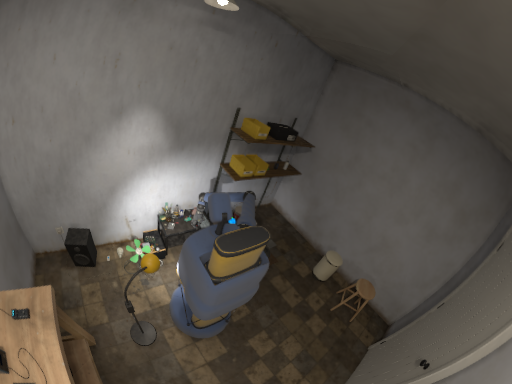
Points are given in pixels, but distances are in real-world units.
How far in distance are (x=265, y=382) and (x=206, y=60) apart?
2.68m

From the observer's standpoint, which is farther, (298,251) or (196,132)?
(298,251)

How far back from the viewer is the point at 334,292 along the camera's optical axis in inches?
88.69

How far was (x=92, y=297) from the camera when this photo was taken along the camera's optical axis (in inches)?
48.26

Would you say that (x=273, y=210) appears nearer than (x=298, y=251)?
No

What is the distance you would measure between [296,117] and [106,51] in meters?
2.23

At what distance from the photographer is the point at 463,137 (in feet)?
3.96

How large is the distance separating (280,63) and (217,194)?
5.179 ft

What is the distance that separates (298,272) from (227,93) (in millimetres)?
2176

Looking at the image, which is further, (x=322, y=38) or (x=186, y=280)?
(x=322, y=38)

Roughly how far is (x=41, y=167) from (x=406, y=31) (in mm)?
2574

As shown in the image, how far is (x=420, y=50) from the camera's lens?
2.364ft

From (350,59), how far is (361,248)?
2.33m

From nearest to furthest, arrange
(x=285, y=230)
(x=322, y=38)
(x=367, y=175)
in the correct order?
(x=322, y=38)
(x=367, y=175)
(x=285, y=230)

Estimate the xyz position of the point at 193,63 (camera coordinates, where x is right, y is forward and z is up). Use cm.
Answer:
(-47.1, 126.3, 96.8)

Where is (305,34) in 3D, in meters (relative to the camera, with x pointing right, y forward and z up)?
(0.520, 1.632, 1.654)

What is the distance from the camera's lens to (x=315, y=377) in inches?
50.31

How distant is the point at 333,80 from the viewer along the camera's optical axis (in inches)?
89.25

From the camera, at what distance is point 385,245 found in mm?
2030

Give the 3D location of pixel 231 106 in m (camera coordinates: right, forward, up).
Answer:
(-0.225, 1.734, 0.783)

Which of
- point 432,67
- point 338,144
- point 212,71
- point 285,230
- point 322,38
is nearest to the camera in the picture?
point 432,67

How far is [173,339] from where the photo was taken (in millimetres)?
1282

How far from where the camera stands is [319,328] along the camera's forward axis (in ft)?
5.81
